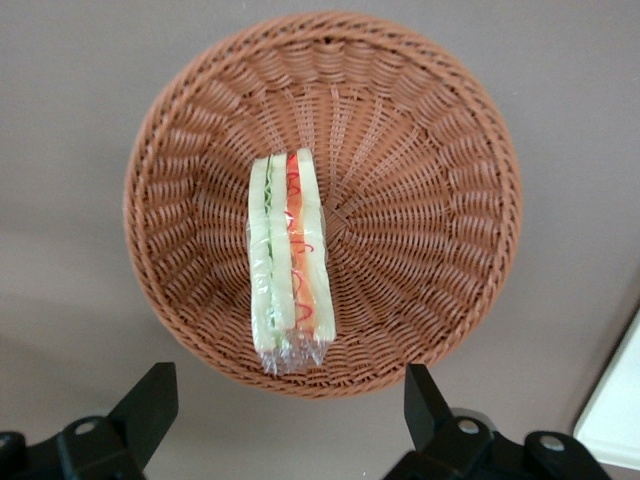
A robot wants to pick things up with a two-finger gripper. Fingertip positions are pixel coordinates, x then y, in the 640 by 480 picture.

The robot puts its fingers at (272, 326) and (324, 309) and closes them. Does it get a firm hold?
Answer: No

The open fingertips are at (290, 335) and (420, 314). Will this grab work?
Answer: No

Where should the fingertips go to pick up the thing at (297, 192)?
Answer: [[230, 307], [349, 273]]

